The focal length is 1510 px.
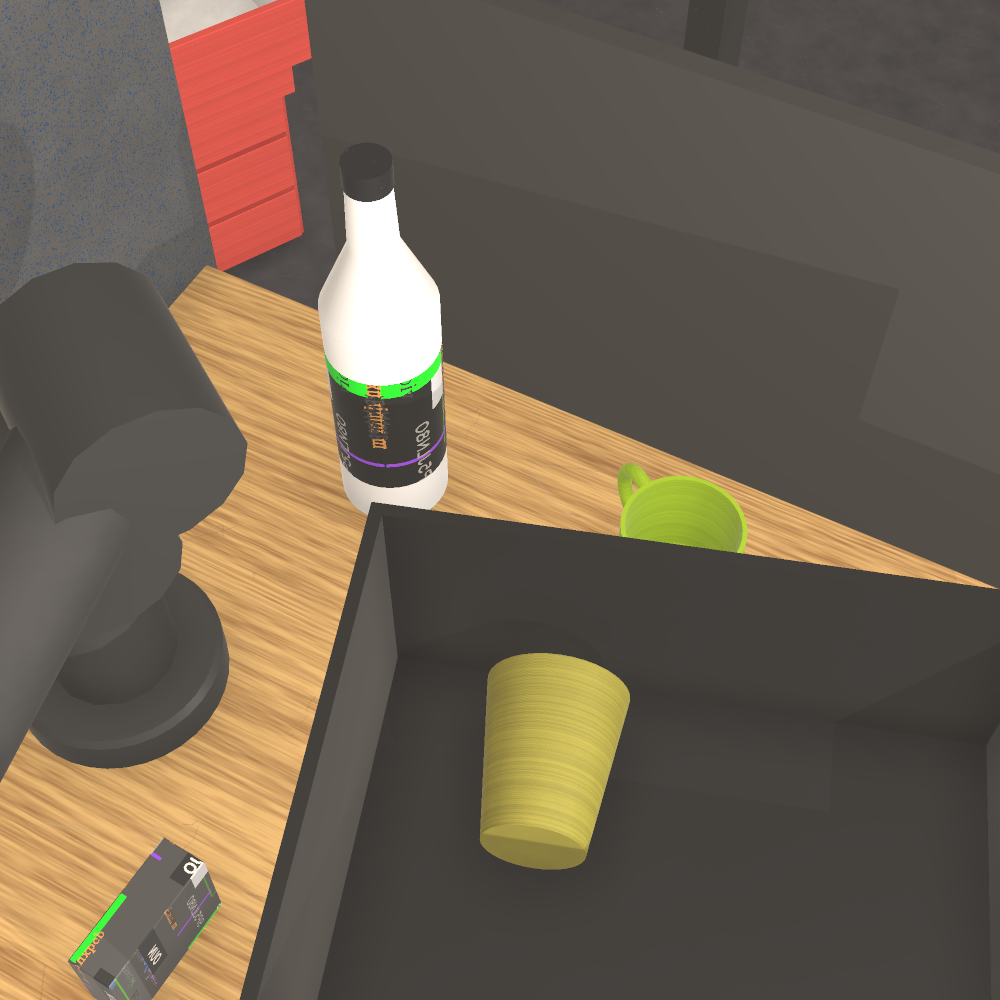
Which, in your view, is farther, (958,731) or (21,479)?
(958,731)

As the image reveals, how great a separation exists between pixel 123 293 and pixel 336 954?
1.313ft

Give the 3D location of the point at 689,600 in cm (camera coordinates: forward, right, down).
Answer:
(88.2, 11.1, 5.9)

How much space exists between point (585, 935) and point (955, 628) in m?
0.281

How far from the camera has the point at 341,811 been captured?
0.864m

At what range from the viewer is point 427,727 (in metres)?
0.970

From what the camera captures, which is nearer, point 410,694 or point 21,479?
point 21,479

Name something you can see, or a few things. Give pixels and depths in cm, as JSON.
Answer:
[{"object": "cup", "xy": [547, 757], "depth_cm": 86.9}, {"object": "bottle", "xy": [383, 348], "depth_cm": 91.5}]

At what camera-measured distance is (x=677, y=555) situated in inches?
33.34

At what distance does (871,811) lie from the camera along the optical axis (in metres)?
0.937

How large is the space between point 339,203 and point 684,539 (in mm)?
544

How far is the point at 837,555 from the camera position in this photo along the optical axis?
1.050m

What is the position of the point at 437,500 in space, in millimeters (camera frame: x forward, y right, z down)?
(1073, -45, 0)

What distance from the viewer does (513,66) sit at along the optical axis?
116.9 cm

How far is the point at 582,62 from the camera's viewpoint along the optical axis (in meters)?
1.132

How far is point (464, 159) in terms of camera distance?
1275mm

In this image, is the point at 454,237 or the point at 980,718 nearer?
the point at 980,718

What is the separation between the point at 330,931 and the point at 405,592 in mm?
205
